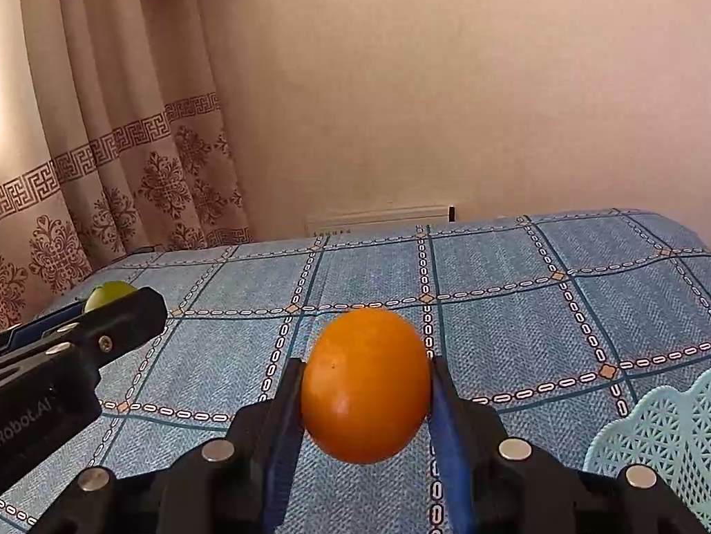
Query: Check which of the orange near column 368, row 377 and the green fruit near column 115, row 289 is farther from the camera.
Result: the green fruit
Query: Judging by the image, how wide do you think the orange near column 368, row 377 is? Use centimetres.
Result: 3.2 centimeters
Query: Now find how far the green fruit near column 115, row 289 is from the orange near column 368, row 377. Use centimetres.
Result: 10.9 centimeters
